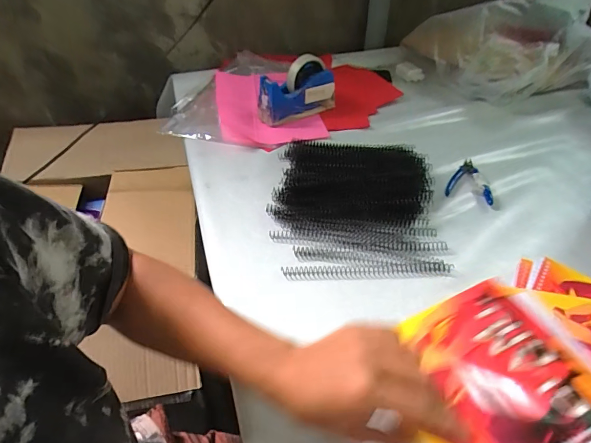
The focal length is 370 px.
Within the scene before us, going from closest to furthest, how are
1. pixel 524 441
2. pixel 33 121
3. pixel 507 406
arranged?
1. pixel 524 441
2. pixel 507 406
3. pixel 33 121

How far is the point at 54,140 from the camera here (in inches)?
35.44

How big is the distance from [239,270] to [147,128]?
1.735ft

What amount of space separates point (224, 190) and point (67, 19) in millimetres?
647

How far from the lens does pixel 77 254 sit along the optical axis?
0.856 feet

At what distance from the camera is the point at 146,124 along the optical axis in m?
0.869

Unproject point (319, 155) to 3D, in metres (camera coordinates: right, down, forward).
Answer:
(0.039, -0.107, 0.604)

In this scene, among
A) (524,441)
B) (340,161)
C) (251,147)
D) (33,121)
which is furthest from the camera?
(33,121)

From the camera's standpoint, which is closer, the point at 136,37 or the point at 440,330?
the point at 440,330

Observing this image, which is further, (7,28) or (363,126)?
(7,28)

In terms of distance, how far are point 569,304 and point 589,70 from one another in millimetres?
695

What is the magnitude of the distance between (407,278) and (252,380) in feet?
0.879

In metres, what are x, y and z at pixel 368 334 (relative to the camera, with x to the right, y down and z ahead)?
(0.053, 0.083, 0.272)

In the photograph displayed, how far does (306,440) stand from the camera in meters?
0.337

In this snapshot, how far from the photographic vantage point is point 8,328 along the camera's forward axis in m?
0.188

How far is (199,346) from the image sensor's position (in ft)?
1.005

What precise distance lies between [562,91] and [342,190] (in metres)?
0.645

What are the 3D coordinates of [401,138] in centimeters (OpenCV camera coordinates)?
(19.8, -15.5, 69.3)

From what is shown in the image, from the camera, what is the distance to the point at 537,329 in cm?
34.6

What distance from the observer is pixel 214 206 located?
22.93 inches

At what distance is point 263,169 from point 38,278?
0.444 m

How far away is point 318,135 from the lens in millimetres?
711

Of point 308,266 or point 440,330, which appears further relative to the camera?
point 308,266
